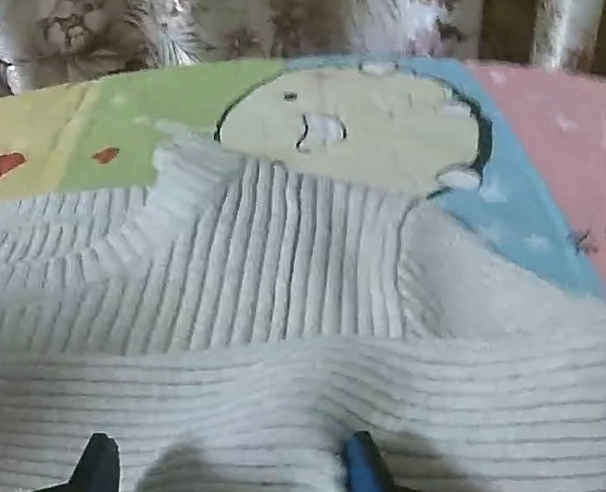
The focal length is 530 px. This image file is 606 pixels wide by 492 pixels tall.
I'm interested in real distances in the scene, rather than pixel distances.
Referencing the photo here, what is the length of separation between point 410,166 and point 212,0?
0.959 ft

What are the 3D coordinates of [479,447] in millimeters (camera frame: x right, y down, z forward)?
(47, 49, 123)

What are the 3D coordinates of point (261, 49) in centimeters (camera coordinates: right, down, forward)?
(-3.5, -19.3, 49.1)

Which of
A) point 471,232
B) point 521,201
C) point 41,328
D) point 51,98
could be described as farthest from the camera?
point 51,98

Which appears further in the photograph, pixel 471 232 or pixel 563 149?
pixel 563 149

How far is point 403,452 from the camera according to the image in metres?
0.12

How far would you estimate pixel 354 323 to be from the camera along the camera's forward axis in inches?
6.20

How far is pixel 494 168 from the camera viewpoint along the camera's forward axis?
9.22 inches

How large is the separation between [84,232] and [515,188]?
187 mm

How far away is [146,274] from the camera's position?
0.18 metres

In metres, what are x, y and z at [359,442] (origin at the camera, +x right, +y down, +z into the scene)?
(0.014, 0.043, 0.112)

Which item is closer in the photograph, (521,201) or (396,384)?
(396,384)

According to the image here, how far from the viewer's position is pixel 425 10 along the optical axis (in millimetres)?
434

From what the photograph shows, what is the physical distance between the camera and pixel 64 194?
0.738 ft

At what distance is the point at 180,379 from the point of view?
0.468 ft

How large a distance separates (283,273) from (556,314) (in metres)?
0.09

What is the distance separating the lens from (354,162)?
9.40 inches

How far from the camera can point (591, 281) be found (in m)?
0.18

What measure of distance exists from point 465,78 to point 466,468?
0.25 m

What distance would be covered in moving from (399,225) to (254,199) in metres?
0.05

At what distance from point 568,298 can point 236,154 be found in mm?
138

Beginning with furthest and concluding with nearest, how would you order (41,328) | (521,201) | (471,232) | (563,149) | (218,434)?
(563,149) > (521,201) > (471,232) > (41,328) > (218,434)

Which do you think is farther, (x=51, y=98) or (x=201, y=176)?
(x=51, y=98)
